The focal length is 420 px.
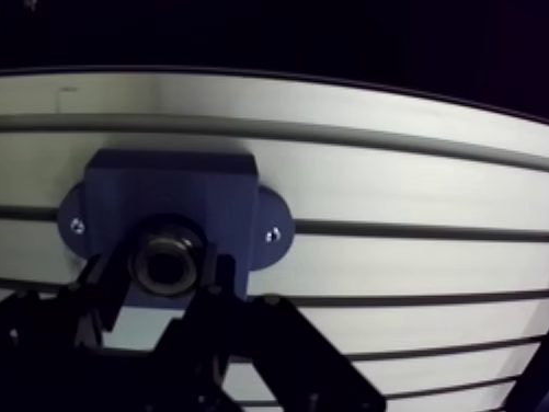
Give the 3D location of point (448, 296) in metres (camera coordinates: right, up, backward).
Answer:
(0.118, -0.060, -0.261)

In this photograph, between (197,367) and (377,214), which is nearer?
(197,367)

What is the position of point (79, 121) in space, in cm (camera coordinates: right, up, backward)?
(-9.3, 4.2, -18.4)

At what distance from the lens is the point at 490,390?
1.053 feet

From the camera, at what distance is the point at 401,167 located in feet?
0.69

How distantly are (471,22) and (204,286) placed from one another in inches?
6.96

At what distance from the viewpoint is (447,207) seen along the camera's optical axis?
0.733 ft

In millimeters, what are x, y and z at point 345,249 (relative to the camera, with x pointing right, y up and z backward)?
(39, -23, -228)

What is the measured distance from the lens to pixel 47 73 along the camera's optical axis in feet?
0.55

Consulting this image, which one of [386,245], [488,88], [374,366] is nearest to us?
[488,88]

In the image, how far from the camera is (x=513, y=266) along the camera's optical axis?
0.25m

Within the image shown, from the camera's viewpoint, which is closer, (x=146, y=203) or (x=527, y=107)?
(x=146, y=203)

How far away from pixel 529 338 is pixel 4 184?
0.40 metres

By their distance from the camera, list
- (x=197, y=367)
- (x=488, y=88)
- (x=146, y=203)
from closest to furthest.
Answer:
(x=197, y=367), (x=146, y=203), (x=488, y=88)

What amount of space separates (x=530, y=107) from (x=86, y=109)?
237 mm

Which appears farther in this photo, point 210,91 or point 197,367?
point 210,91

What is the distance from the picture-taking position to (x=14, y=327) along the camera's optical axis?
107mm

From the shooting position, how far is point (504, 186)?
0.728 ft

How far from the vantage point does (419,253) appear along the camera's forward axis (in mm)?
235

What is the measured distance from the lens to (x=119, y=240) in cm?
17.8

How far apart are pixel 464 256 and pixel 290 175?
0.12 meters

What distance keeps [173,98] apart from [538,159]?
216 millimetres

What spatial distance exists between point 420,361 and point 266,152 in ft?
0.65
